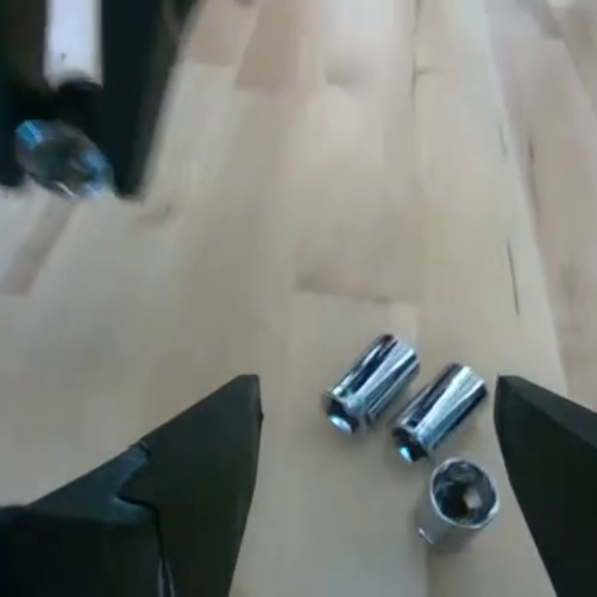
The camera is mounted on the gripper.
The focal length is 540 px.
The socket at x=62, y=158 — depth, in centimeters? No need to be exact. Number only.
11
